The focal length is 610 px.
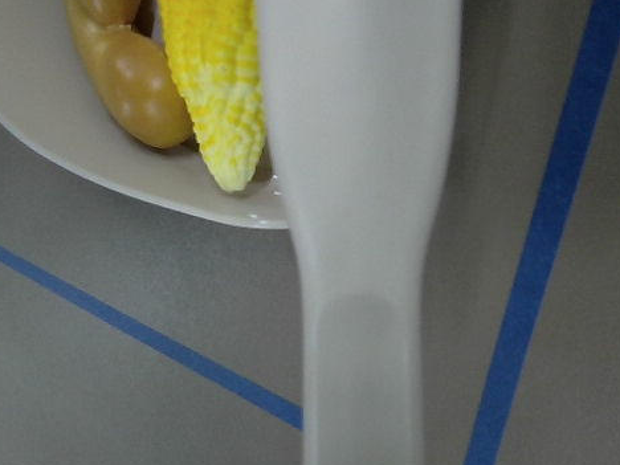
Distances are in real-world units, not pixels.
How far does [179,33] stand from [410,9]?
0.382ft

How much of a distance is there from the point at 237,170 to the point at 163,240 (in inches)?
3.91

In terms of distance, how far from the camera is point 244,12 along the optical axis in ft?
0.606

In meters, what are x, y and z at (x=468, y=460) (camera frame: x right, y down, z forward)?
(0.056, 0.080, 0.219)

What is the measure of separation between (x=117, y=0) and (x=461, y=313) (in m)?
0.165

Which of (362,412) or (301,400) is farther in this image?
(301,400)

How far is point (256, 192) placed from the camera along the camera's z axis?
213mm

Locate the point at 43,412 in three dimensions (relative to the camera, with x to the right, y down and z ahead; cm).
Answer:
(-16.2, 11.0, 37.3)

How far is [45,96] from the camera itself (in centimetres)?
23.2

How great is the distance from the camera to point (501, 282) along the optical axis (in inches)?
7.87

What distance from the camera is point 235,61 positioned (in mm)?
190

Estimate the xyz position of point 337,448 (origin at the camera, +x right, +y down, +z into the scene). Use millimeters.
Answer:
(5, 38, 108)

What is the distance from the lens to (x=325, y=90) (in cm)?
10.2

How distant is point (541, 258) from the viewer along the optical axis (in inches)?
7.54

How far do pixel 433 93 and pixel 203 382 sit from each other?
219 millimetres

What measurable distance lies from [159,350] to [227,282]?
0.202ft

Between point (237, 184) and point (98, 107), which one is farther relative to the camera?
point (98, 107)

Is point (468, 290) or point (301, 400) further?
point (301, 400)

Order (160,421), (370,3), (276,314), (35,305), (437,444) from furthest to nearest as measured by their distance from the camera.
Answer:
(35,305), (160,421), (276,314), (437,444), (370,3)

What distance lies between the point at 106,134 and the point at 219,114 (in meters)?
0.059

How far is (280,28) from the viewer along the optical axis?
0.344 ft

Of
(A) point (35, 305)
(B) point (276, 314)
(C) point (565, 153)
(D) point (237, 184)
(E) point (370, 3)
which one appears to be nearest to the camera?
(E) point (370, 3)

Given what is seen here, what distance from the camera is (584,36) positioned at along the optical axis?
173mm
